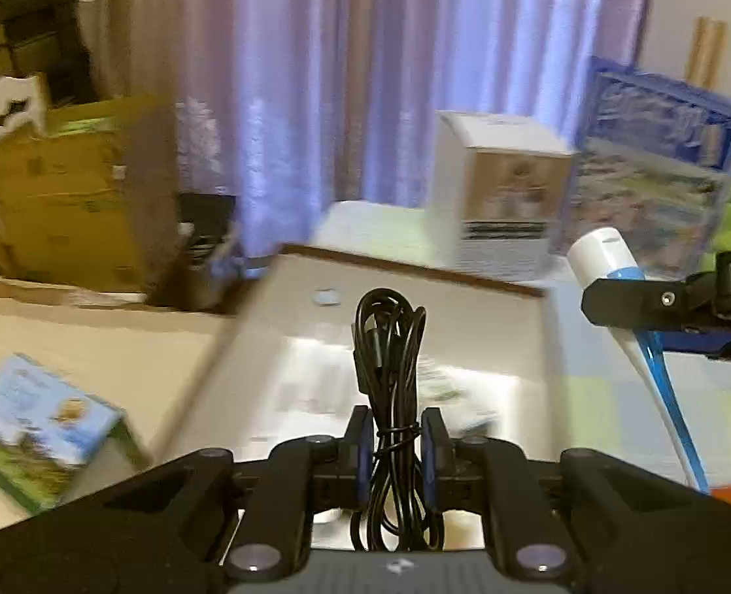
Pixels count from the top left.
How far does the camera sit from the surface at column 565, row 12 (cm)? Somewhere near 114.5cm.
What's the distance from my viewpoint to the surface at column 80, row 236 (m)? Looks like 0.965m.
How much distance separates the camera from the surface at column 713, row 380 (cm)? Maybe 47.5cm.
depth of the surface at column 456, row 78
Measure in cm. Its depth is about 135.4cm.
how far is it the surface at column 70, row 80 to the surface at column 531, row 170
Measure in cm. 165.7cm or so.
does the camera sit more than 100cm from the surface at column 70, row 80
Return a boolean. true
